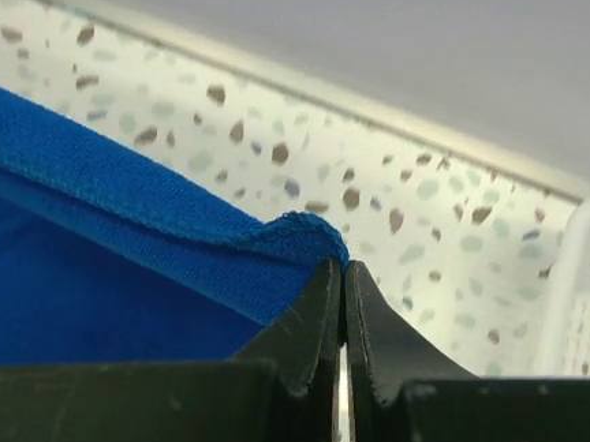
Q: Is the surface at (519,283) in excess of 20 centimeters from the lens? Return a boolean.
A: true
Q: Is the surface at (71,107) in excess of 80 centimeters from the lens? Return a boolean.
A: false
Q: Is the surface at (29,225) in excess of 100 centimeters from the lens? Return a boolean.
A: false
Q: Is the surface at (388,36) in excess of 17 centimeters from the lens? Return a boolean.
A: true
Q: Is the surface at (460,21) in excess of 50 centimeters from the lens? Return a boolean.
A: false
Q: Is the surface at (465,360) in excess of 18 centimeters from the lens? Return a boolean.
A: true
